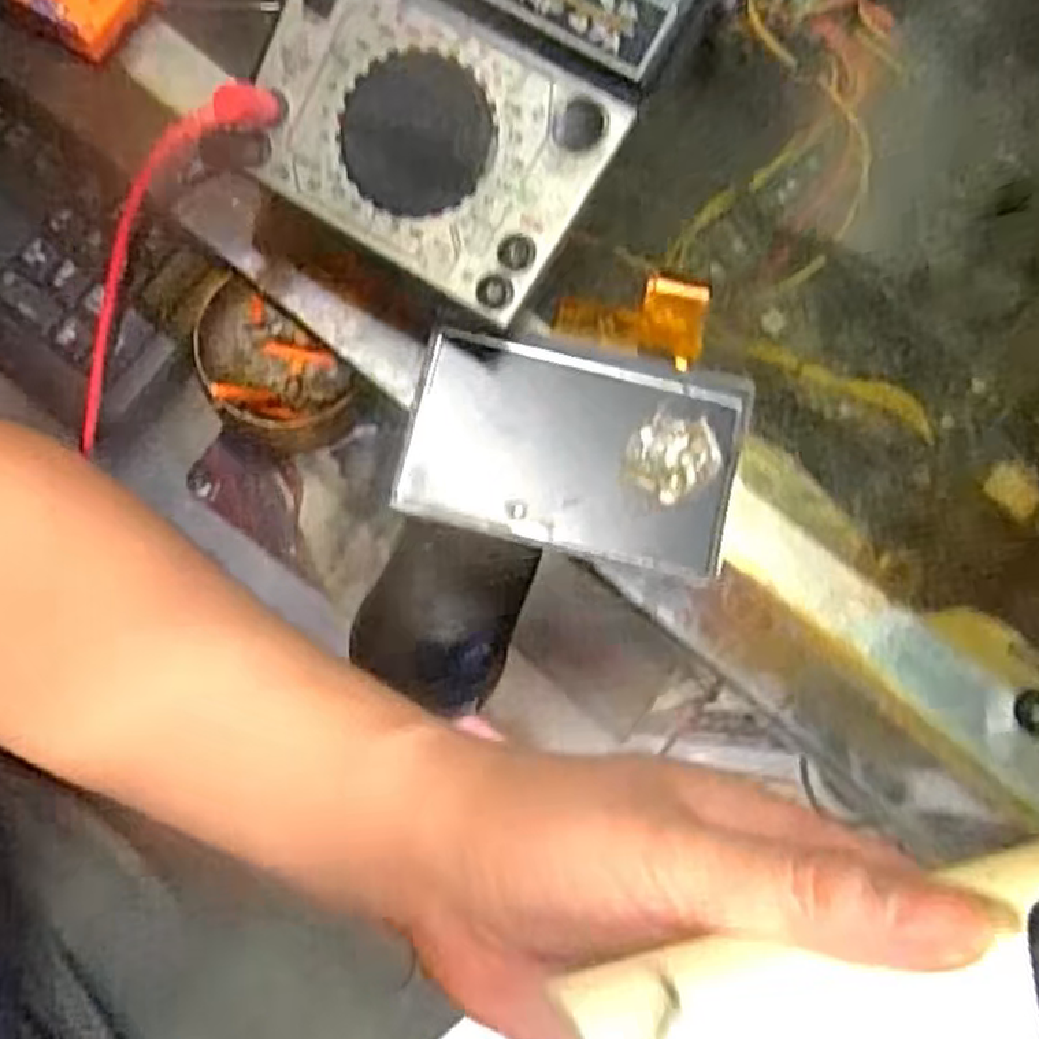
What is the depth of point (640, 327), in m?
0.330
